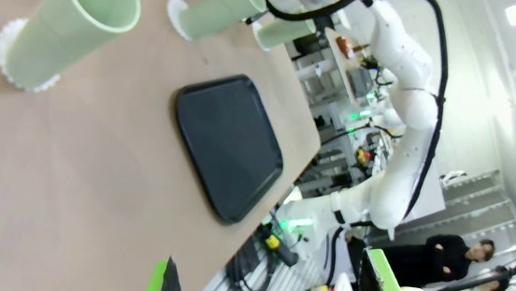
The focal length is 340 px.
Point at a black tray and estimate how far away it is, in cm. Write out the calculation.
Position in the image: (223, 123)
Opposite edges: (208, 83), (255, 203)
Size in pixels = sqrt((255 - 208)^2 + (203 - 83)^2) = 129 px
Real size ≈ 26.2 cm
Depth = focal length * real size / size in pixels = 340 * 26.2 / 129 = 69.1 cm
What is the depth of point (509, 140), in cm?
354.3
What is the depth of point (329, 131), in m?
2.597
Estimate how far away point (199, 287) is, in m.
0.494
